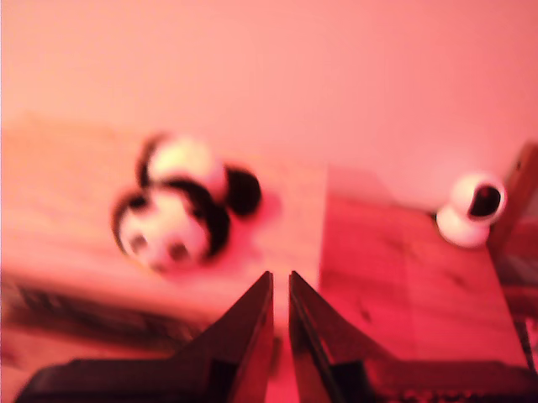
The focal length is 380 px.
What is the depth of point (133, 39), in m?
0.617
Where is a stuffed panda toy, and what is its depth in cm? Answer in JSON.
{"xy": [171, 224], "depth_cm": 34.6}
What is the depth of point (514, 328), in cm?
53.5
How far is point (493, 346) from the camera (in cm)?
50.8
